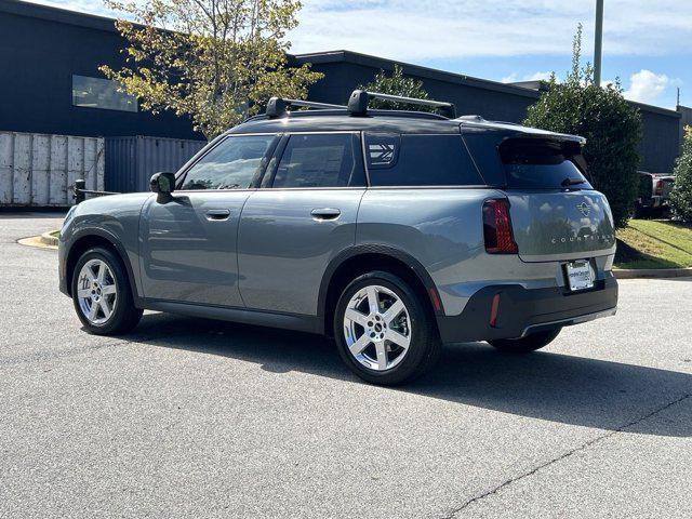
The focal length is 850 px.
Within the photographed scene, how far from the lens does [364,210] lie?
590 centimetres

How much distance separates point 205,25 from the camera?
1956 centimetres

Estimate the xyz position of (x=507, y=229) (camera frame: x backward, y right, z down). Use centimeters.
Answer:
(-545, 103, -19)

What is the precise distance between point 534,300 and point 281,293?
1880 millimetres

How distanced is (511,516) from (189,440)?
1.83 m

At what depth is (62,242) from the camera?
7754 millimetres

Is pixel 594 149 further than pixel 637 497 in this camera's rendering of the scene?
Yes

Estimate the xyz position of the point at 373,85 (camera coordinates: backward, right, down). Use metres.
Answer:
(-18.11, 0.58, -3.68)

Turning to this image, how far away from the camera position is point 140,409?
517cm

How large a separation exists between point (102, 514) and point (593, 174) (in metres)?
14.1

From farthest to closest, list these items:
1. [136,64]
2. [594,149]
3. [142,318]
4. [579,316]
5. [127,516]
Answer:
[136,64]
[594,149]
[142,318]
[579,316]
[127,516]

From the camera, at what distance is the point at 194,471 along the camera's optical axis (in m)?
4.12

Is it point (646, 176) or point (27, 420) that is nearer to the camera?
point (27, 420)

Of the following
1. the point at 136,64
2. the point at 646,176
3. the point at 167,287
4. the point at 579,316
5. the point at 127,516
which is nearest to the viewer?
the point at 127,516

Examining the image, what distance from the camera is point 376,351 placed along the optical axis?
19.2 ft

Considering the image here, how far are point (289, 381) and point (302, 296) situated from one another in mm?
629

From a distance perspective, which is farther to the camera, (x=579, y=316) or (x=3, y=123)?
(x=3, y=123)

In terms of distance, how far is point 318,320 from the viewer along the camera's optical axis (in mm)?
6164

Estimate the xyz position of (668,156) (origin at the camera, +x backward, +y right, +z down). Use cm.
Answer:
(-5469, 2067, -661)

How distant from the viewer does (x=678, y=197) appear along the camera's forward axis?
2212 cm

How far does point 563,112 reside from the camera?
16.5 m

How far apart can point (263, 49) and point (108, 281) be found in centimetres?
1312

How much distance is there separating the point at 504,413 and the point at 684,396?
1.43m
